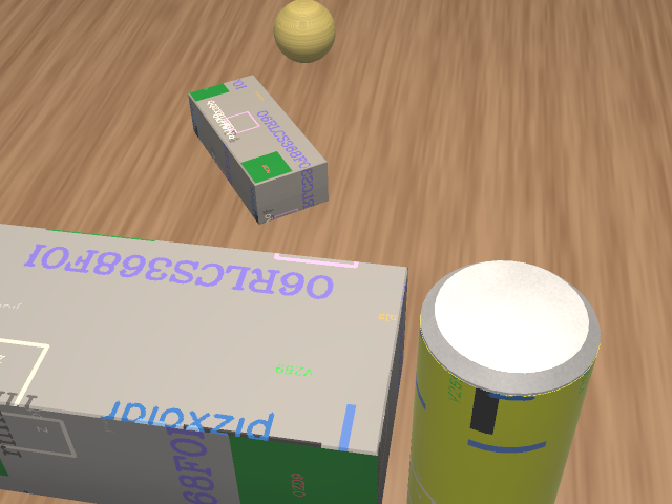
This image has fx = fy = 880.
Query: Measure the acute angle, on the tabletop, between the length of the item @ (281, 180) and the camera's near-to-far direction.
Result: approx. 27°
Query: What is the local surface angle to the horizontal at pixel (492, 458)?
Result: approx. 90°
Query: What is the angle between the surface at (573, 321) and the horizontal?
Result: approx. 0°
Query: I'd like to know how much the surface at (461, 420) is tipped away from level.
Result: approx. 90°
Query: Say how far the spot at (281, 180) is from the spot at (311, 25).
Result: approx. 155 mm
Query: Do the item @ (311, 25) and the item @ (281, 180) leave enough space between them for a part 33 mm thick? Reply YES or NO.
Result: YES
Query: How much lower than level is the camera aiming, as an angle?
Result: approx. 43°
